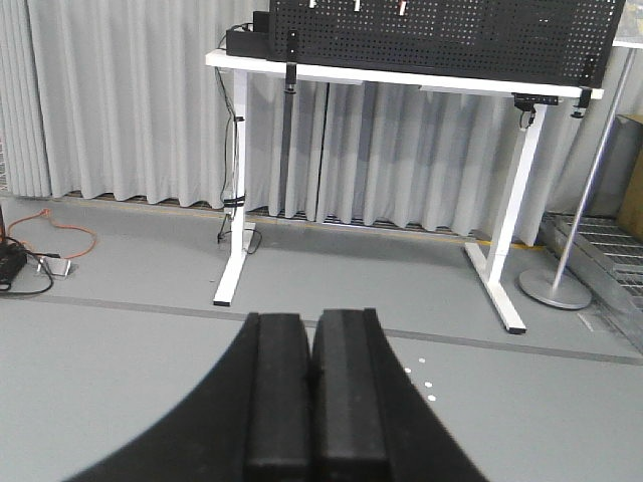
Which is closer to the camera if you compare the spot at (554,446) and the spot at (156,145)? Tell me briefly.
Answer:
Should be the spot at (554,446).
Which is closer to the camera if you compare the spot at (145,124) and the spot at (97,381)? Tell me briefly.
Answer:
Should be the spot at (97,381).
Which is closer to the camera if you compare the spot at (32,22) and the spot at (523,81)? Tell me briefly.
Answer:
Should be the spot at (523,81).
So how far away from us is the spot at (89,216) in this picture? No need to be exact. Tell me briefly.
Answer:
2.3 m.
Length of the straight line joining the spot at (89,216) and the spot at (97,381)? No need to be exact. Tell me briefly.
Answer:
Looks like 1.1 m.
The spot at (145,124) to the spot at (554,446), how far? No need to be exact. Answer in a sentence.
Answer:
It comes to 2.0 m.
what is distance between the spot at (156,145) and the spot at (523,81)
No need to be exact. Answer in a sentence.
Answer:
That's roughly 1.6 m.
